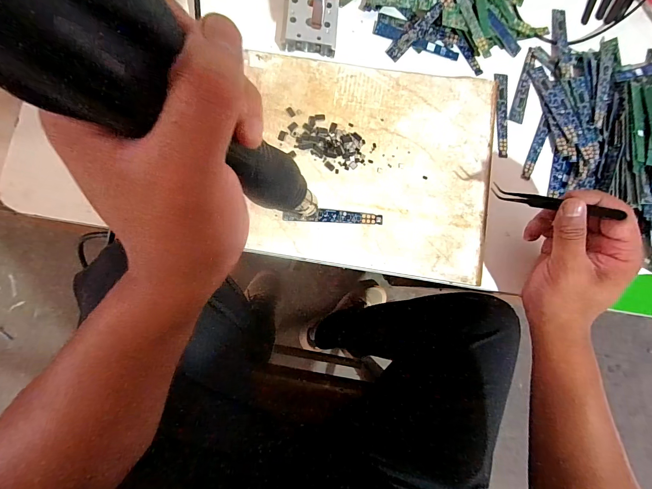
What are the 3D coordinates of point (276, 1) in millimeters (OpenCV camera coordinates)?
(-56, -274, 370)

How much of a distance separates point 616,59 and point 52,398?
63.2cm

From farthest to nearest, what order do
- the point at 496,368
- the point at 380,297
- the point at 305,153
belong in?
the point at 380,297 → the point at 496,368 → the point at 305,153

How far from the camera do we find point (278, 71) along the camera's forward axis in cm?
34.8

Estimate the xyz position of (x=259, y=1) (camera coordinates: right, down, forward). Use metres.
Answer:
(-0.074, -0.273, 0.368)

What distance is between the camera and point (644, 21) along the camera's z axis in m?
0.408

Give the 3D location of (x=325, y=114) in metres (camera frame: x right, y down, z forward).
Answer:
(-0.001, -0.137, 0.347)

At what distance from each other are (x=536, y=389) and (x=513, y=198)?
195 mm

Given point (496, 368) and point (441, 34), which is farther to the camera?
point (496, 368)

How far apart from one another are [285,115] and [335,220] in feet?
0.402

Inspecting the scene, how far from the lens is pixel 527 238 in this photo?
0.327 meters

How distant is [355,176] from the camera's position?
34.3 cm

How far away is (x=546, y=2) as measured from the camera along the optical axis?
1.322ft

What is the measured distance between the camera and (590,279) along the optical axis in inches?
10.81

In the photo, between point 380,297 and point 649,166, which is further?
point 380,297

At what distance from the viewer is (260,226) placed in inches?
12.85

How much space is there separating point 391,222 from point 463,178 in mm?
95

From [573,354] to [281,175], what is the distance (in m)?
0.306

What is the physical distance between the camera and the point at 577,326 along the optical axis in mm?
297

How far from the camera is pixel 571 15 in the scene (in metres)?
0.404

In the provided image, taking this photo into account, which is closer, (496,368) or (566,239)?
(566,239)

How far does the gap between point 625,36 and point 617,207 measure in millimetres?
282

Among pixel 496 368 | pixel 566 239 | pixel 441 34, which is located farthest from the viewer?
pixel 496 368
